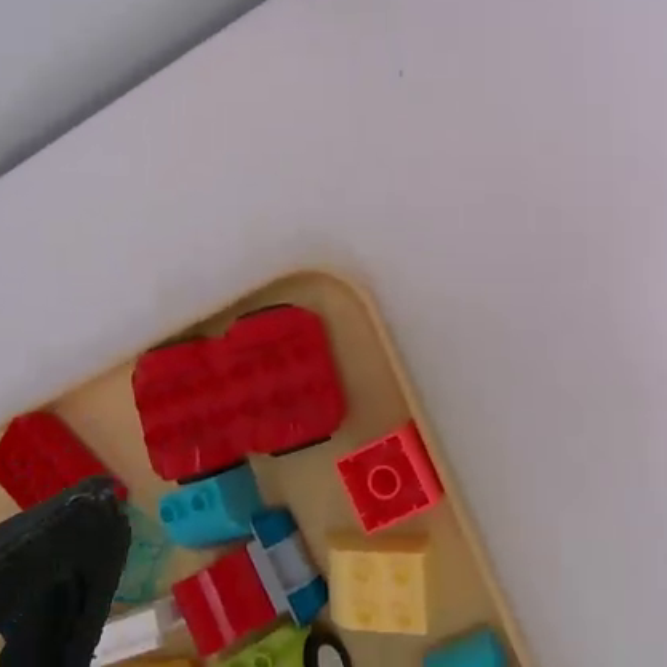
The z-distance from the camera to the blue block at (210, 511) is twenty-six centimetres.
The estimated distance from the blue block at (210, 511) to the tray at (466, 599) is eleven centimetres.
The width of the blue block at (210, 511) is four centimetres.
